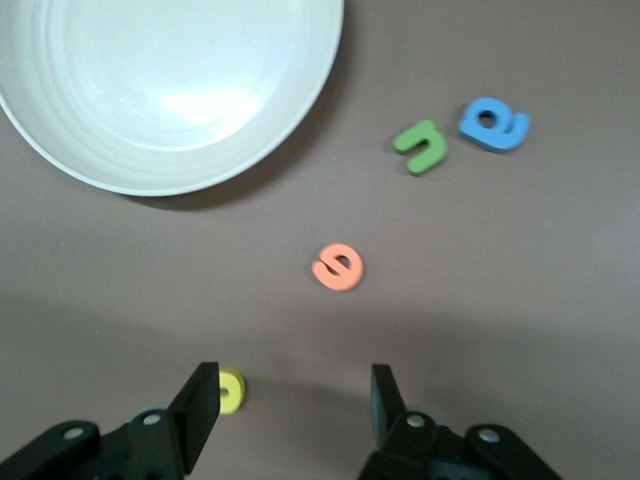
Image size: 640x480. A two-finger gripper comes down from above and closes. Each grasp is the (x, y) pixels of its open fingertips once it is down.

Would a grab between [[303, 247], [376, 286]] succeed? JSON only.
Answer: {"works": true}

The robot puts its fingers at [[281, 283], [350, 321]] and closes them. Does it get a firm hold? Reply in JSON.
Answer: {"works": false, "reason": "misses"}

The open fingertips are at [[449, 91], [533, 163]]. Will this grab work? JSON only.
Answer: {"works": true}

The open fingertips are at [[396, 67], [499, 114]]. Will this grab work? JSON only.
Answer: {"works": false, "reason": "finger_hits_object"}

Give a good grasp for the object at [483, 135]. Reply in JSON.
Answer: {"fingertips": [[471, 164], [509, 91]]}

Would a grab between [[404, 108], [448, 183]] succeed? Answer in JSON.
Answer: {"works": true}

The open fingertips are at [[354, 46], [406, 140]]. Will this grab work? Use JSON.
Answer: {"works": false, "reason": "finger_hits_object"}

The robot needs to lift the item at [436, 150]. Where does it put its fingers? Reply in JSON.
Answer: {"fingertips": [[388, 112], [457, 179]]}

